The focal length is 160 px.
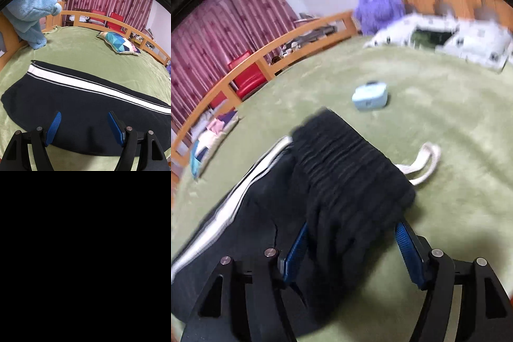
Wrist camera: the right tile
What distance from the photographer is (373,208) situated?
100 mm

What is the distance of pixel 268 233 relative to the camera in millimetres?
147

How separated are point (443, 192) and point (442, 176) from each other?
0.018 meters

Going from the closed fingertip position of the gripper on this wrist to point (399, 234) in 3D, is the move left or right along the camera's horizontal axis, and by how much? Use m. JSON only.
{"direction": "right", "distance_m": 0.028}

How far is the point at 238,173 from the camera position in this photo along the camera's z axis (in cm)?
31.8

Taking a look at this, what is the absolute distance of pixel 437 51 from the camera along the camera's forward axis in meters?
0.343

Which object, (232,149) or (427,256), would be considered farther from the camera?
(232,149)

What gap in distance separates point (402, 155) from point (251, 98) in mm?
954

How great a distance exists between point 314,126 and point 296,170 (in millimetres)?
42

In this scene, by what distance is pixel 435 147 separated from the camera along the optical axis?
0.507ft

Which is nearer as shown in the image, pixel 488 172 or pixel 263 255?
pixel 263 255

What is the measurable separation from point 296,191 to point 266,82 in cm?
179.3

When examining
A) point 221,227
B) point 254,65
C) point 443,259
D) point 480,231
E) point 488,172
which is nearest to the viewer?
point 443,259

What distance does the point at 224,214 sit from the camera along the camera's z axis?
0.646ft

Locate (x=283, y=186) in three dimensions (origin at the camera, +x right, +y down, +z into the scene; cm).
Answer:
(-5.4, 1.3, 14.3)

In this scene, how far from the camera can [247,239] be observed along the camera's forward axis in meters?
0.157

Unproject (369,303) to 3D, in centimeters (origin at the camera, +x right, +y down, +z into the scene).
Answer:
(2.0, 10.5, 9.6)

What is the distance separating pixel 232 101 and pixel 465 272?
1.182m

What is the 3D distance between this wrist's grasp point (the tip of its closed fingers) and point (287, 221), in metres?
0.061

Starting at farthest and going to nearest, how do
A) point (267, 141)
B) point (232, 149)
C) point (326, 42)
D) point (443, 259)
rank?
1. point (326, 42)
2. point (232, 149)
3. point (267, 141)
4. point (443, 259)

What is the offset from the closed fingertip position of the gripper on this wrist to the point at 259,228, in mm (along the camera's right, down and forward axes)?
(-103, 18, 27)

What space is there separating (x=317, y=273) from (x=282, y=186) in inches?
3.24

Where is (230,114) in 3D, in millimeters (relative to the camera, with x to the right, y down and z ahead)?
(-518, -265, 583)

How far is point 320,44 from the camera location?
842 mm

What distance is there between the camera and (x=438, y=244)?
0.338 feet

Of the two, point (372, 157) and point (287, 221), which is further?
point (287, 221)

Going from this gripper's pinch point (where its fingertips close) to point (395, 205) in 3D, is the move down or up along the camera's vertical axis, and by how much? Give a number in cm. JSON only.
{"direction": "up", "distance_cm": 2.1}
